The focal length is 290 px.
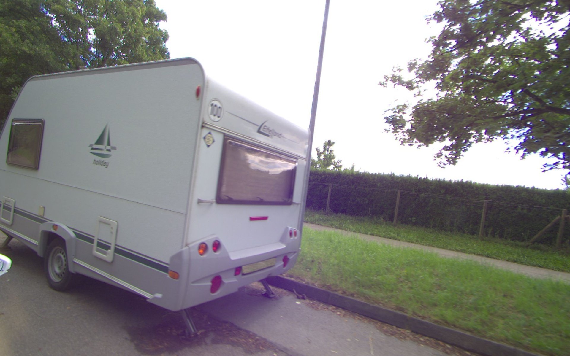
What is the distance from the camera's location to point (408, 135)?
20.1 ft

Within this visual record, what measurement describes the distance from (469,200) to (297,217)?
1082 centimetres

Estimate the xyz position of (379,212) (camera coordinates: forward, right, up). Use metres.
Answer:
(13.77, 4.39, -1.19)

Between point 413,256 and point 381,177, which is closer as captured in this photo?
point 413,256

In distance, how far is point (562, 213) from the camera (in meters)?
10.7

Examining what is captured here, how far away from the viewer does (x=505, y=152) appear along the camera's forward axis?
4.18m

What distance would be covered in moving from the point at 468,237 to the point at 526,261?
2.05 meters

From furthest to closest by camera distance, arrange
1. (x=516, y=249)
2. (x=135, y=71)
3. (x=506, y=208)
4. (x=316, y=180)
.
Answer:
1. (x=316, y=180)
2. (x=506, y=208)
3. (x=516, y=249)
4. (x=135, y=71)

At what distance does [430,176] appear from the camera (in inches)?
512

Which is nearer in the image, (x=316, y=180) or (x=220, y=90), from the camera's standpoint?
(x=220, y=90)

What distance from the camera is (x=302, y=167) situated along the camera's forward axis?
161 inches

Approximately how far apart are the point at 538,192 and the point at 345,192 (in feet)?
24.6

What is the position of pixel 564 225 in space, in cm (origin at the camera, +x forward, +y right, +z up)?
(1025, 974, -132)

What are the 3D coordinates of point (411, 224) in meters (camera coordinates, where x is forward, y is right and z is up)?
(13.03, 5.57, -1.65)

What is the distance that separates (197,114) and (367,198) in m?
12.5

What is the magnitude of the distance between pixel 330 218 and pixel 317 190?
189 cm

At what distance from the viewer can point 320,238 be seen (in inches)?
264

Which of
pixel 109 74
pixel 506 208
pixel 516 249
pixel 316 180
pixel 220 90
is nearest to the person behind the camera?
pixel 220 90

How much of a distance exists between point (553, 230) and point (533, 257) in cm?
176

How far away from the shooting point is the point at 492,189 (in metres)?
11.8

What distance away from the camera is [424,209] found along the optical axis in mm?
12861

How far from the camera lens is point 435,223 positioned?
498 inches
